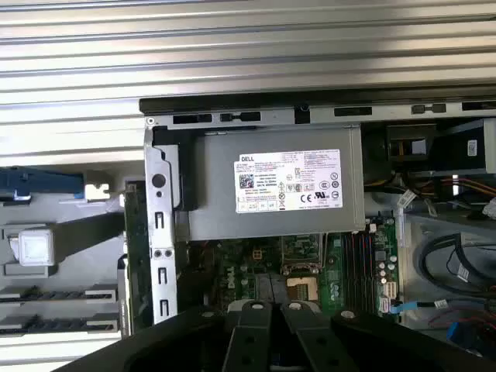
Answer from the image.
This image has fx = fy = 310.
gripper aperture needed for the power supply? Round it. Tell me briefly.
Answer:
The power supply: about 0.08 m.
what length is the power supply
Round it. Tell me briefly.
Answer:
I'd put the power supply at 0.12 m.
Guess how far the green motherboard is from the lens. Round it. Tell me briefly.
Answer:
Maybe 0.37 m.
